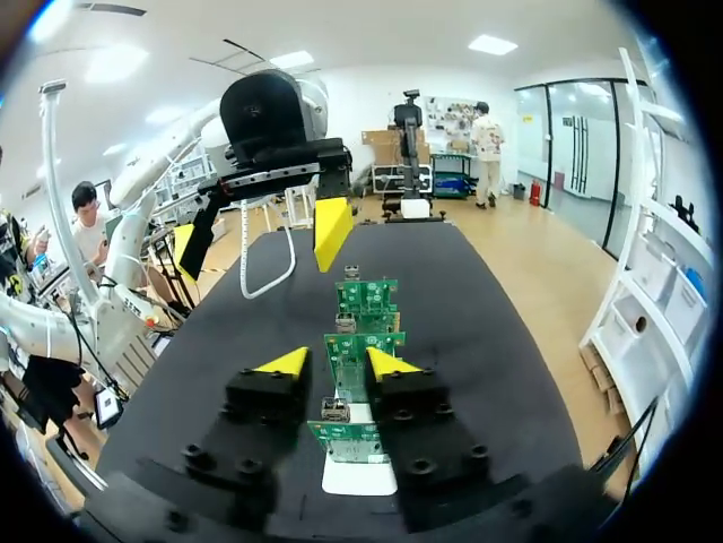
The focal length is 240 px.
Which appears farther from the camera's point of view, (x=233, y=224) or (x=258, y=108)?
(x=233, y=224)

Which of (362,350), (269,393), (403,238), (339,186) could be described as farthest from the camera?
(403,238)

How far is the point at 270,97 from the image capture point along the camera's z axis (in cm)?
14.5

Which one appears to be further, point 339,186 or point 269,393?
point 339,186

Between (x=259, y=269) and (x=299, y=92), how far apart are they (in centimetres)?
50.6

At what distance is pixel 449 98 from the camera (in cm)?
334.9

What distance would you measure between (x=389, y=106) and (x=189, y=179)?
428.8 cm

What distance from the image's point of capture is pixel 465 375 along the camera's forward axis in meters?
0.28

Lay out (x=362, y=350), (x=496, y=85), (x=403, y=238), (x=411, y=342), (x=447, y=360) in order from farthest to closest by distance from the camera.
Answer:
(x=496, y=85)
(x=403, y=238)
(x=411, y=342)
(x=447, y=360)
(x=362, y=350)

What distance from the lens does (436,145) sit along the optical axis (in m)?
3.83

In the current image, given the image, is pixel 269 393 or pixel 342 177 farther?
pixel 342 177

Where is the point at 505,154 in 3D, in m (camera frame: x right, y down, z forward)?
(3.242, -2.210, 3.681)

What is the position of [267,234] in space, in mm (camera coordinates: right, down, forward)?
(-279, -101, 813)

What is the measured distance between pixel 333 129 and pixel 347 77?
1075 mm

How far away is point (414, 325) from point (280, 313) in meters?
0.25

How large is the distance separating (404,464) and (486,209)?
12.330 feet

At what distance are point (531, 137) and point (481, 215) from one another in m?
2.48

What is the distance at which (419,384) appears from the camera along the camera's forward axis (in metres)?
0.07

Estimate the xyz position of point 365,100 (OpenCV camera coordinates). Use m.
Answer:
(0.348, -2.910, 3.535)

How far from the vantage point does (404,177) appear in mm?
2456

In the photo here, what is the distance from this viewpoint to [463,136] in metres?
3.67

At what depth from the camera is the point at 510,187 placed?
3.88 m

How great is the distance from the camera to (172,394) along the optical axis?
26.5cm
